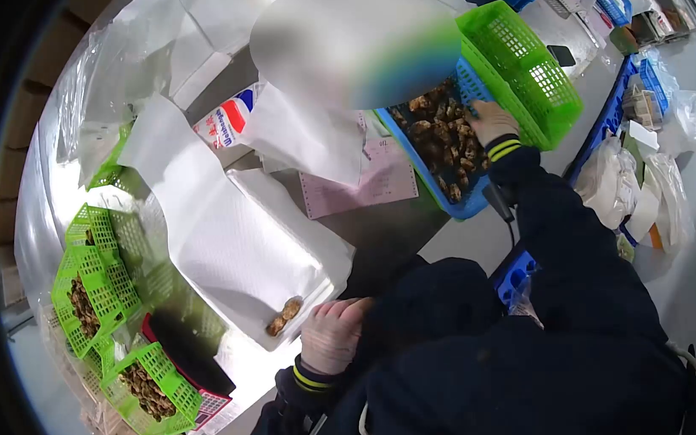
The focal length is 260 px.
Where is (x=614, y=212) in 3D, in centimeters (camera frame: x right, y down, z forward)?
(163.4, -6.5, 97.5)

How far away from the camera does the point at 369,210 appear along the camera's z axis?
0.585 metres

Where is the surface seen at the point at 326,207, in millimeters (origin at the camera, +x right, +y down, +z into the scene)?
(-43, -21, 535)

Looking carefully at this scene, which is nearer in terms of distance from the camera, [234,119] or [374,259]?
[234,119]

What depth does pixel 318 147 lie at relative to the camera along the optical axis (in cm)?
50.7

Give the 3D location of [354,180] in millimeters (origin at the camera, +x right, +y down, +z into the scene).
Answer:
(13, -76, 534)

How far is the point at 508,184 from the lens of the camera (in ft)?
1.197

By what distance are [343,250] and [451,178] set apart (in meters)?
0.263

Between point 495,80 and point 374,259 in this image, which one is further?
point 374,259

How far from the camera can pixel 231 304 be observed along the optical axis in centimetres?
45.7

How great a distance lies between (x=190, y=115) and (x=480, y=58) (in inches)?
25.64

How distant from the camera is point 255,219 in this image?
0.451 meters

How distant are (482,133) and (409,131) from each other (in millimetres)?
148

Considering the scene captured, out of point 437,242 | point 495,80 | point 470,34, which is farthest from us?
point 437,242

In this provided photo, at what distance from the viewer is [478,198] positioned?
1.548ft

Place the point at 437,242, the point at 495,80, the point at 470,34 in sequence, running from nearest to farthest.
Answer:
the point at 495,80 < the point at 470,34 < the point at 437,242

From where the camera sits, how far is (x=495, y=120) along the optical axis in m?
0.362

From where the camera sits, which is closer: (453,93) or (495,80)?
(495,80)

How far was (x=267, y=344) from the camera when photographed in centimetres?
45.6

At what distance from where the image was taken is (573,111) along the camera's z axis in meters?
0.409

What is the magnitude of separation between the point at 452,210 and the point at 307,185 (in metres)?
0.286

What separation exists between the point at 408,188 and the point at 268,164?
0.298 metres

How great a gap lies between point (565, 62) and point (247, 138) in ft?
3.170
